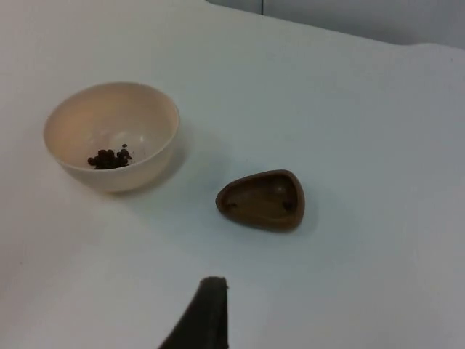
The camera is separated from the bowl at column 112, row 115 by 21.5 inches.
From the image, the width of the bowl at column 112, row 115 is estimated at 5.6 inches.
